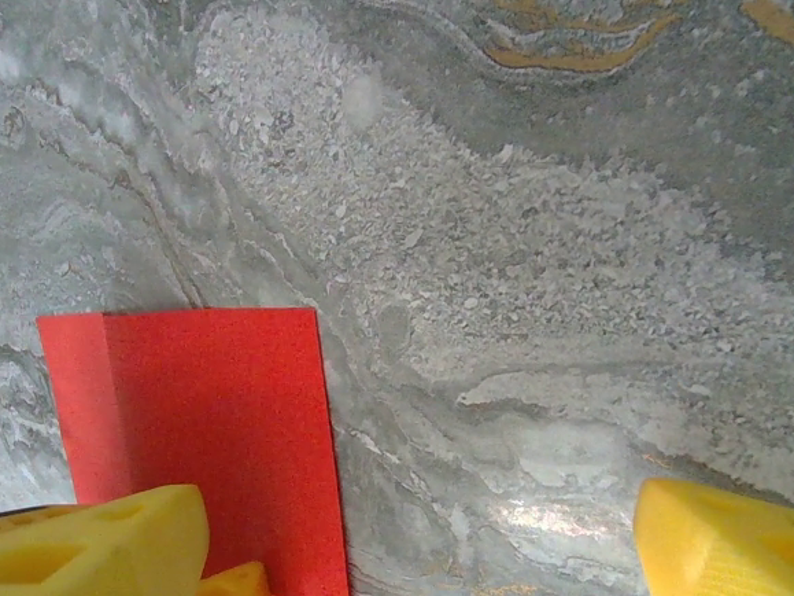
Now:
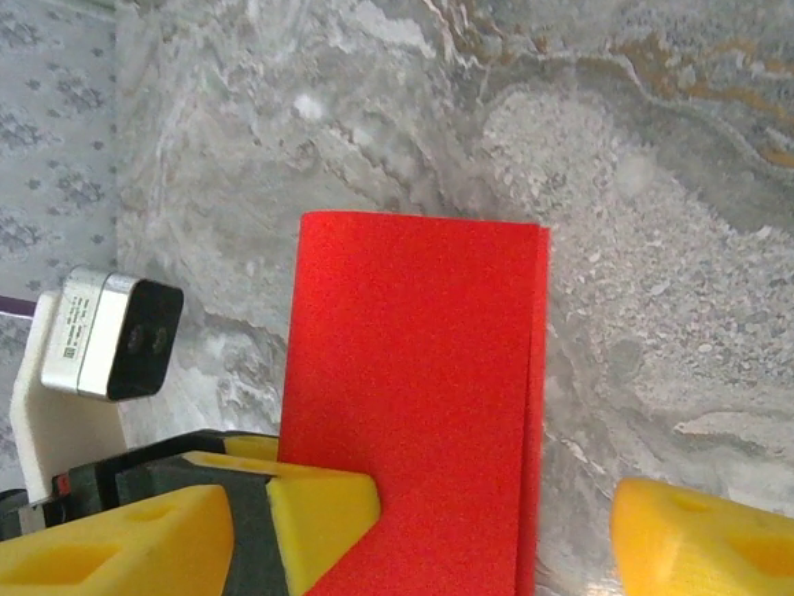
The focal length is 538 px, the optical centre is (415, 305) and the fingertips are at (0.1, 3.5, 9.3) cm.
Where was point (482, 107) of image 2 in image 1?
[187, 38]
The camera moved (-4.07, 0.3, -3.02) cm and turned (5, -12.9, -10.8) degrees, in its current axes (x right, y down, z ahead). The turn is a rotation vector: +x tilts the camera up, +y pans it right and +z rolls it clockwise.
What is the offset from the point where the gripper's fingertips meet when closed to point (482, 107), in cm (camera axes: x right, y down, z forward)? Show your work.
Same point in image 1: (187, 38)
Lens distortion: small
Corrected for the turn = (187, 38) rotated by (-5, 12.9, 10.8) degrees = (368, 83)
Disparity in x = 368 − 482 = -114 px
Pixels from centre = 368 − 415 = -47 px
Depth = (focal length × move right − pixels from centre × move ahead) ÷ disparity = (538 × (-4.07) − (-47) × (-3.02)) ÷ (-114) = (-2189.66 − 141.94) ÷ (-114) = -2331.6 ÷ (-114) = 20.5 cm
Right of the camera = (x − centre x) × depth ÷ focal length = (482 − 415) × 20.5 ÷ 538 = 2.6 cm
Down from the camera = (y − centre y) × depth ÷ focal length = (107 − 305) × 20.5 ÷ 538 = -7.5 cm
Offset = (right, down, depth) − fingertips = (2.6, -7.5, 20.5) − (0.1, 3.5, 9.3) = (2.5, -11.0, 11.2) cm
If I closed now, would that point be between the fingertips? no
